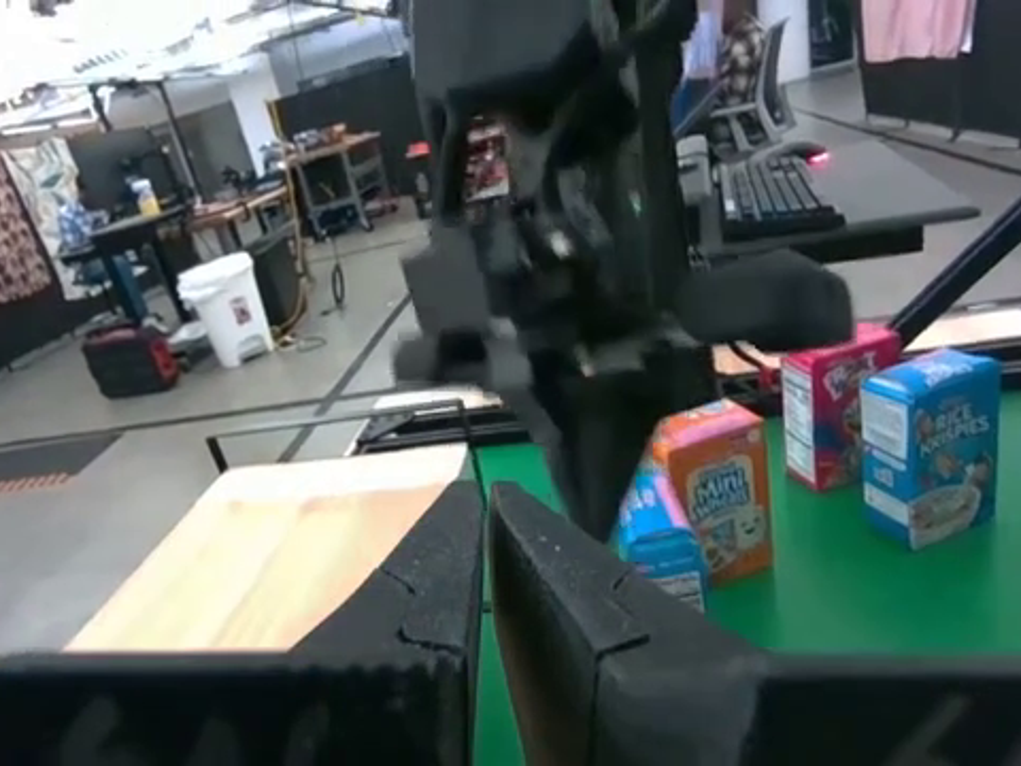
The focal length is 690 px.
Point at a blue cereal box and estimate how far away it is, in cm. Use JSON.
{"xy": [932, 396], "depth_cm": 43.8}
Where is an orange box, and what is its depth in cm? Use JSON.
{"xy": [709, 454], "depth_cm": 45.7}
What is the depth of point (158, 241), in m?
4.469
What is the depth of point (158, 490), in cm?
295.6
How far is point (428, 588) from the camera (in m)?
0.069
